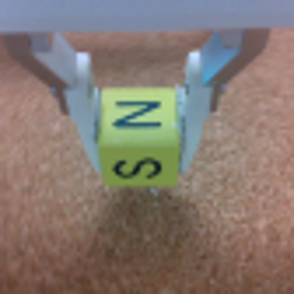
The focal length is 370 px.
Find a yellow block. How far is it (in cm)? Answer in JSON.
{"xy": [138, 134], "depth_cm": 16.5}
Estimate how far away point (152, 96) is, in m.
0.176
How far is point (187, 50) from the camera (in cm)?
30.2
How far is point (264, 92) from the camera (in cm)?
26.9
